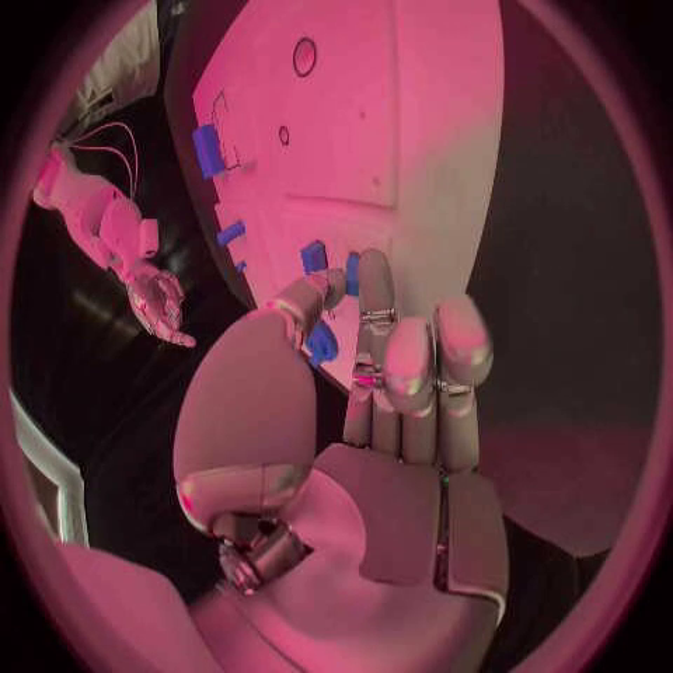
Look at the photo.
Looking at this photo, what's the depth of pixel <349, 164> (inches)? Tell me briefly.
Relative to the camera, pixel <349, 164> sits at a depth of 3.9 inches.

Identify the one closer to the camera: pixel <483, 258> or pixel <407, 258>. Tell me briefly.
Of pixel <483, 258> and pixel <407, 258>, the one in front from the camera's view is pixel <483, 258>.

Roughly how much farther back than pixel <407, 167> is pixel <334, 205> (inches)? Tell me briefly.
Along the optical axis, pixel <334, 205> is offset behind pixel <407, 167> by 1.7 inches.

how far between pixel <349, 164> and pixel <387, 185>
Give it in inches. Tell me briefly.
Taking depth into account, pixel <349, 164> and pixel <387, 185> are 1.1 inches apart.

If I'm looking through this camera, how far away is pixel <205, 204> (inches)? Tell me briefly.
The estimated depth of pixel <205, 204> from the camera is 14.8 inches.

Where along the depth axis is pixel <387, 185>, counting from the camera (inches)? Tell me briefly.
The estimated depth of pixel <387, 185> from the camera is 3.7 inches.

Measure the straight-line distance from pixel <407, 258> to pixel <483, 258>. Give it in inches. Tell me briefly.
The distance of pixel <407, 258> from pixel <483, 258> is about 1.9 inches.

